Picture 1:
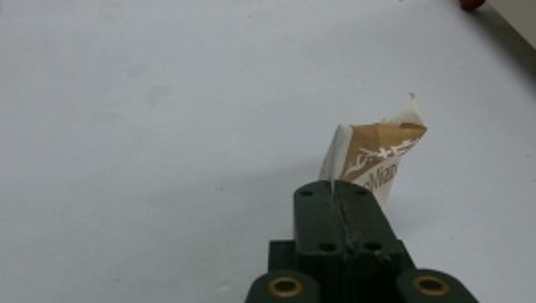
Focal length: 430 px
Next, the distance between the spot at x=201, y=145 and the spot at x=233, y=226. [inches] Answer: 1.5
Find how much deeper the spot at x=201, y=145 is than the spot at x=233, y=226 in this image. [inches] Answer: 0.9
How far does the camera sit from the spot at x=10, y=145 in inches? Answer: 6.3
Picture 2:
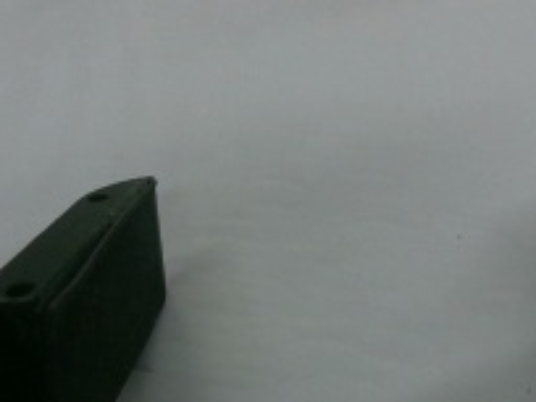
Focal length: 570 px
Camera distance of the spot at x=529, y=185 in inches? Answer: 4.4
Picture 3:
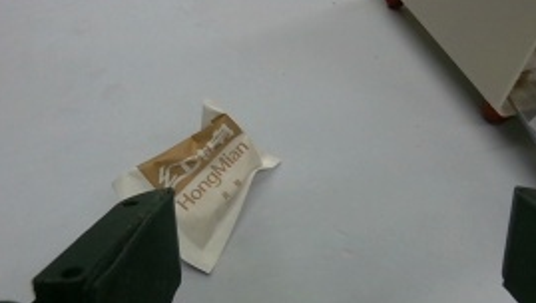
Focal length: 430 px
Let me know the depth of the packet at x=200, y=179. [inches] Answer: 7.0
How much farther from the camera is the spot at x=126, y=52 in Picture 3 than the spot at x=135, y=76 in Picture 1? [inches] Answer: 2.7
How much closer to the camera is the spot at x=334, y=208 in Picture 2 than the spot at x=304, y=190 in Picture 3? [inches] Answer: 3.1
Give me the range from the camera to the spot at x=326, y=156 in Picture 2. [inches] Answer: 4.7
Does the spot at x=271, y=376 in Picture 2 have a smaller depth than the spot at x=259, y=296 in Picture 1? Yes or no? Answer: no
